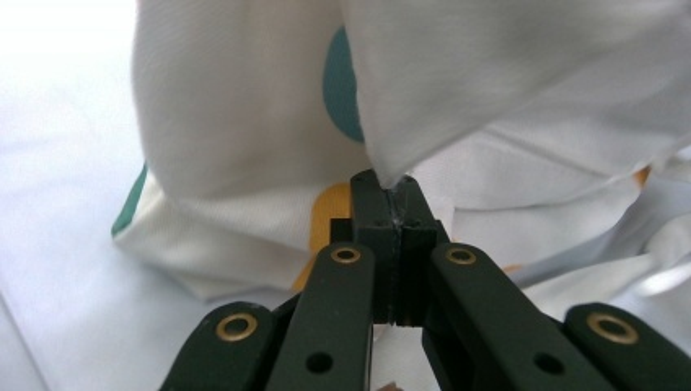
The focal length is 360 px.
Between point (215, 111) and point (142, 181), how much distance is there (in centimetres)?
7.9

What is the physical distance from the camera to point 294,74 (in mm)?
127

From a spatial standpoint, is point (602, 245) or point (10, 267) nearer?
point (10, 267)

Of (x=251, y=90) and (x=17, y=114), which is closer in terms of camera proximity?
(x=251, y=90)

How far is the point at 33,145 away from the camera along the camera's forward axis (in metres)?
0.168

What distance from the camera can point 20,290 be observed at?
13.0 centimetres

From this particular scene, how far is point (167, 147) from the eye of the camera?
0.108m

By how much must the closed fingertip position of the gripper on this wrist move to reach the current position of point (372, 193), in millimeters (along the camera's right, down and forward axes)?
(-2, -8, -8)

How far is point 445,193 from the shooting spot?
0.162m

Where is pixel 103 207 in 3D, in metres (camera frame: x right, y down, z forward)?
(-0.108, 0.005, 0.157)

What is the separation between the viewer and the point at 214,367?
5.2 centimetres

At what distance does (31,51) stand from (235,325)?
0.242 meters

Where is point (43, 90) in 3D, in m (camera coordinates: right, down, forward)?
(-0.163, -0.057, 0.189)

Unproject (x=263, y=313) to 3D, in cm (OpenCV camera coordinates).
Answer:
(-1.5, 2.1, 6.2)

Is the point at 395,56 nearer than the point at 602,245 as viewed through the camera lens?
Yes

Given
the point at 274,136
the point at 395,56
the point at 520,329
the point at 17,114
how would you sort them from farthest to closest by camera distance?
the point at 17,114, the point at 274,136, the point at 395,56, the point at 520,329

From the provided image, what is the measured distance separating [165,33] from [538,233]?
0.186m

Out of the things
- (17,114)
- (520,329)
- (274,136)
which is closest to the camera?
(520,329)

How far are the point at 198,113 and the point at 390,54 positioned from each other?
0.057 metres

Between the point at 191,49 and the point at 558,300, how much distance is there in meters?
0.196

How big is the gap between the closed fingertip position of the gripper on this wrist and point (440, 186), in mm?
57

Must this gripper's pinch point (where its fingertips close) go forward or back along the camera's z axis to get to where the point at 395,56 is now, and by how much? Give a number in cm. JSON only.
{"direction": "back", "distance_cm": 2.1}

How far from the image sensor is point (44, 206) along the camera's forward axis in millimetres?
152

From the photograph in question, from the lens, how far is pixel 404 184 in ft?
0.370

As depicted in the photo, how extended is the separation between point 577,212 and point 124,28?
0.992 feet

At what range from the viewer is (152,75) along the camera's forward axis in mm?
93

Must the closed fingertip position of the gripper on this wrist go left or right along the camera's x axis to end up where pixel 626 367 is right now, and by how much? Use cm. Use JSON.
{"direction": "right", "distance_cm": 3.1}
